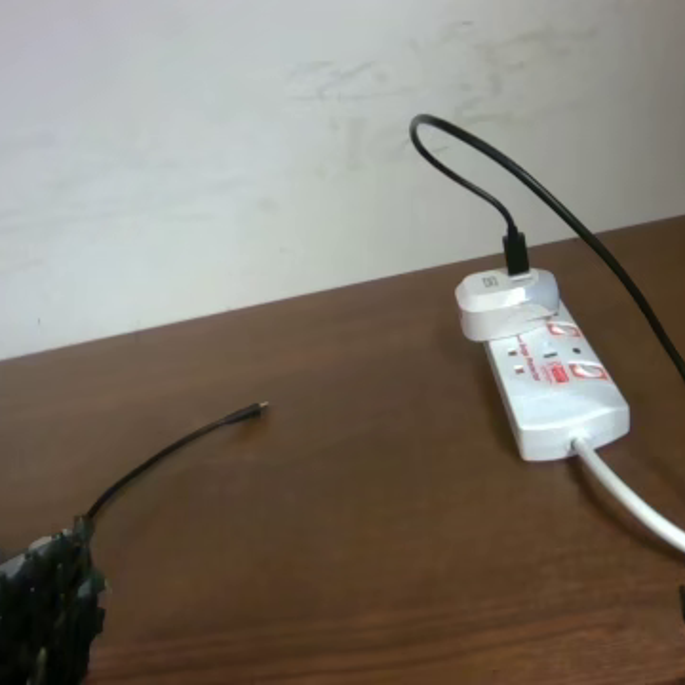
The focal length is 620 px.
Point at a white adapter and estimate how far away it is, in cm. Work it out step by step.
Position in the image: (508, 303)
Endpoints: (460, 311), (555, 292)
Span in pixels = √((555 - 460)² + (311 - 292)²) = 97 px
Real span ≈ 6.7 cm
Distance = focal length · real span / span in pixels = 620 · 6.7 / 97 = 42.8 cm
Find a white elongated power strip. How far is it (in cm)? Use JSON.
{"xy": [564, 400], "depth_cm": 35.4}
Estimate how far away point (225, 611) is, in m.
0.304
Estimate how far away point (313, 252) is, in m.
0.609
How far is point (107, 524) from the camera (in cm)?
38.1
